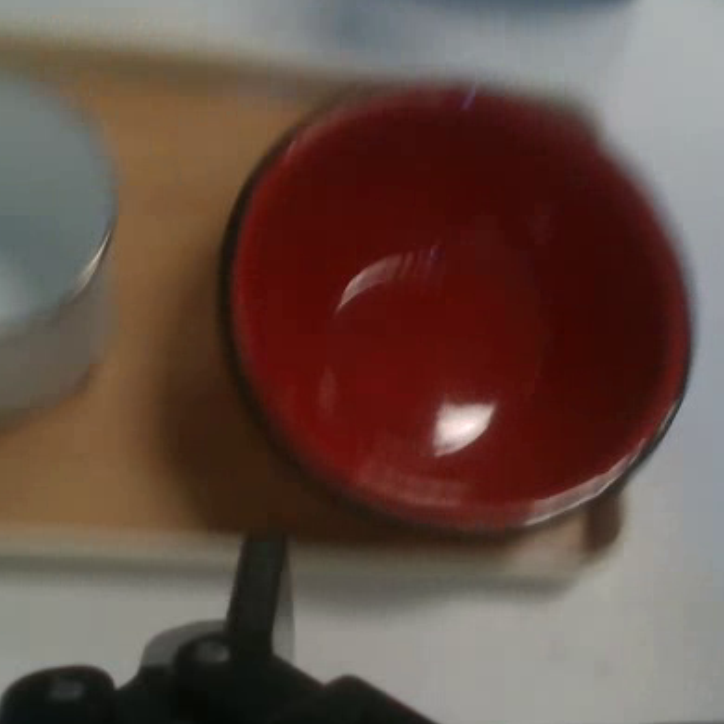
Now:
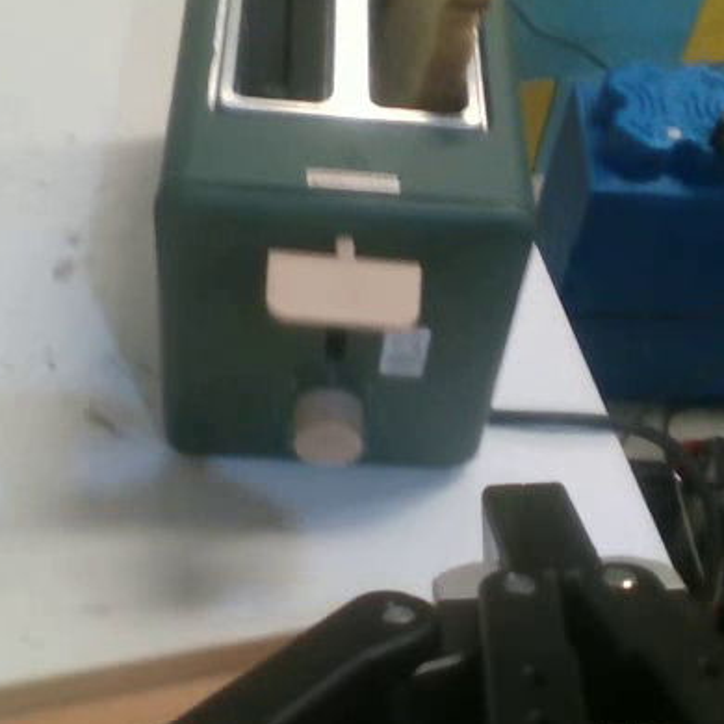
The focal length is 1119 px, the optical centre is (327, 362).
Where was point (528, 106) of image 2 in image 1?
out of view
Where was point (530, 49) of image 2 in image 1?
out of view
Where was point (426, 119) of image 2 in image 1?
out of view
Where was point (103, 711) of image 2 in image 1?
[249, 123]
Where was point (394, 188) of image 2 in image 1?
out of view
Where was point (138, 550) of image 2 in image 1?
[304, 0]
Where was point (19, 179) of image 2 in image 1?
out of view
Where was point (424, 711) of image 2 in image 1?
out of view
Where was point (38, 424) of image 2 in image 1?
out of view
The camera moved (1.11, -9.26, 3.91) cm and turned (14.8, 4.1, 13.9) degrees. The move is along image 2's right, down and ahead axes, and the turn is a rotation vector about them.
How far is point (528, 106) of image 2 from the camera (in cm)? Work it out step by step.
In image 1: out of view, so can't triangulate
Depth ~ 134.8 cm
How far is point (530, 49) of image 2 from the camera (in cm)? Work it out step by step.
In image 1: out of view, so can't triangulate
Depth ~ 129.0 cm
